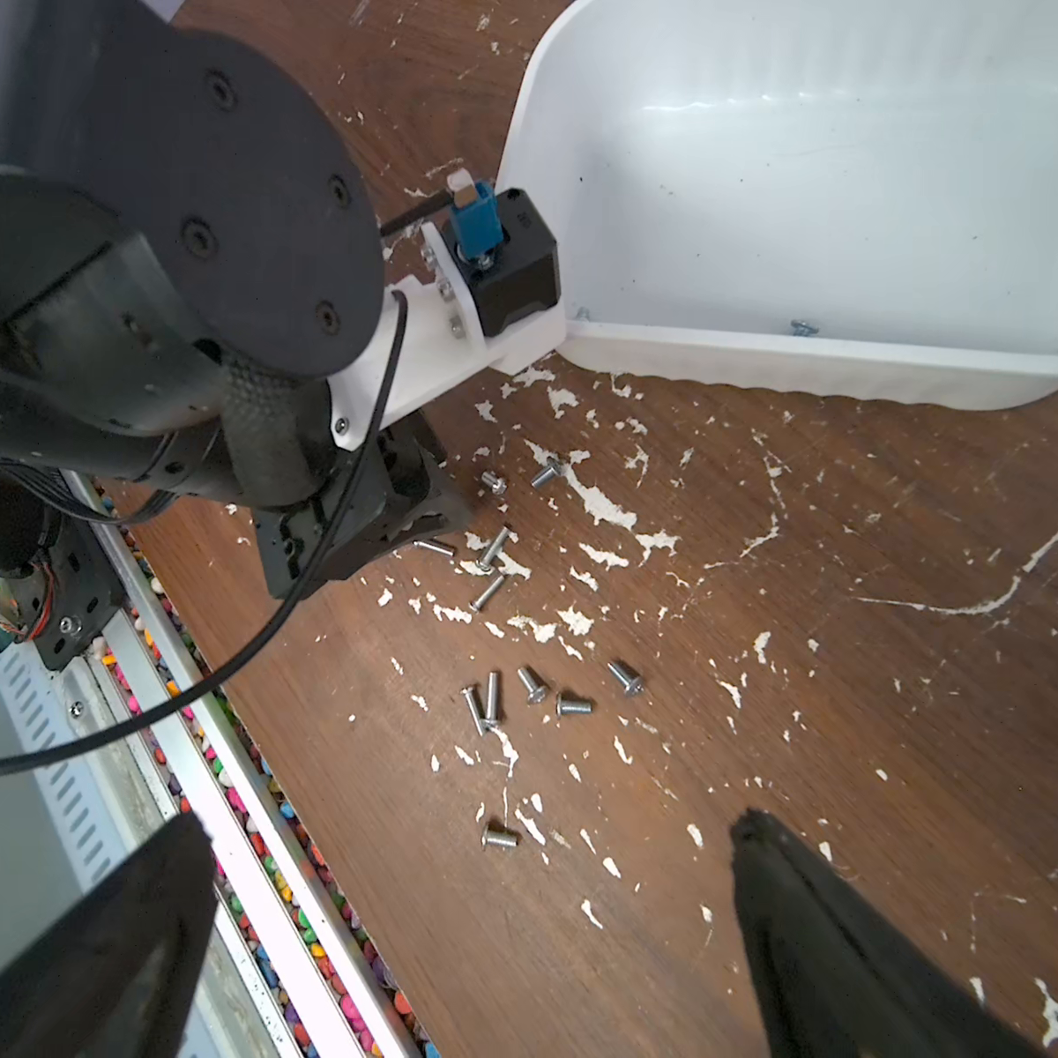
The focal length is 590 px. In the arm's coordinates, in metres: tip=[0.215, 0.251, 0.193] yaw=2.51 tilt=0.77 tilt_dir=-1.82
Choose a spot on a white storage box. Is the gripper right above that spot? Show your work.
White storage box: pixel (981, 185)
Going straight down, the gripper lands at: (613, 736)
Offset right in the image ~ 0.166 m
Offset up in the image ~ 0.213 m
Image right, in the arm's axes = (cos(yaw), sin(yaw)) = (cos(2.51), sin(2.51)) = (-0.807, 0.590)
Image up, in the arm's axes = (-sin(yaw), cos(yaw)) = (-0.590, -0.807)
Move = offset right * image right + offset up * image up = 0.166 * (-0.807, 0.590) + 0.213 * (-0.590, -0.807) = (-0.260, -0.074) m
Goal = tip + move = (0.215, 0.251) + (-0.260, -0.074) = (-0.045, 0.177) m
Length of the move = sqrt((-0.260)**2 + (-0.074)**2) = 0.270 m
Lined up (within 0.02 m)? 0.270 >= 0.02, so no
